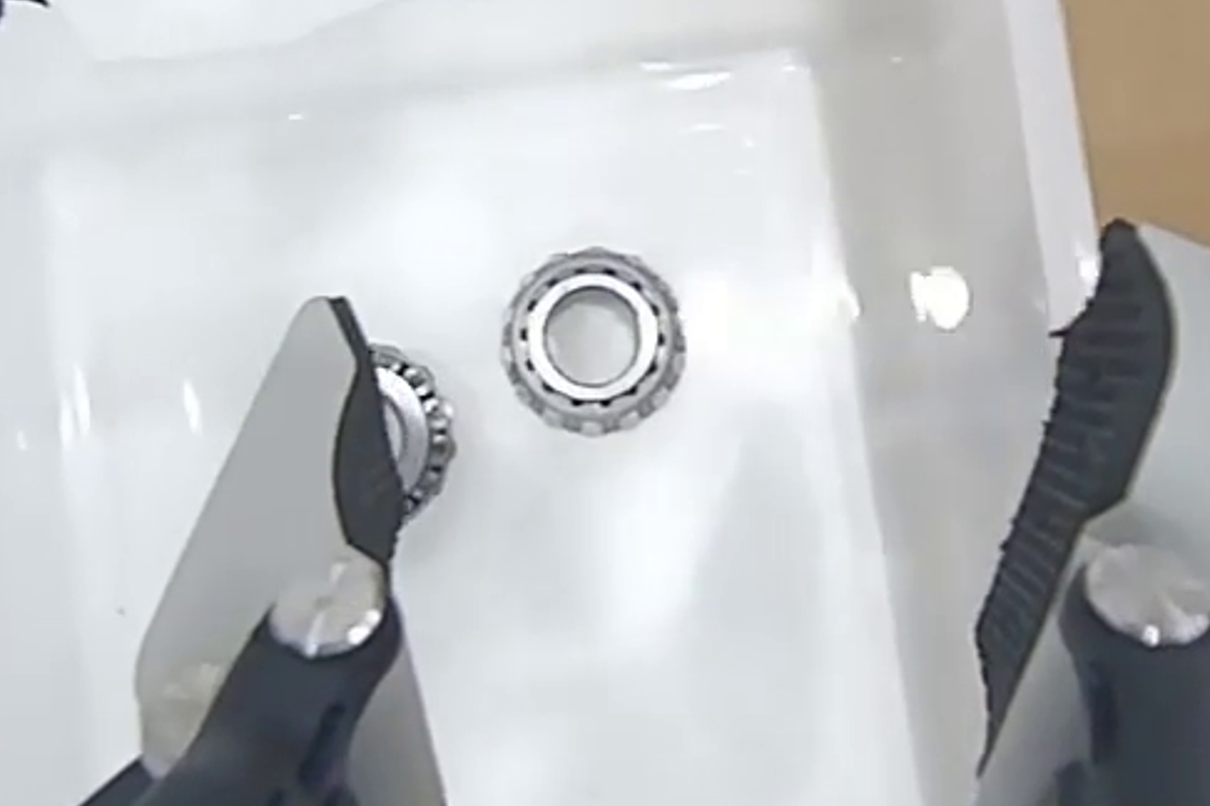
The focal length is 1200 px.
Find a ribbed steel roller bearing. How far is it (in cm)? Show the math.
Location: (596, 339)
Edges: (593, 250), (593, 434)
Size in pixels = 434 − 250 = 184 px
True size ≈ 3.7 cm
Distance = focal length × true size / size in pixels = 1200 × 3.7 / 184 = 24.1 cm
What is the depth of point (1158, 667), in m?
0.080
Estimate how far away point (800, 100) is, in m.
0.256
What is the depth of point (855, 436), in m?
0.251
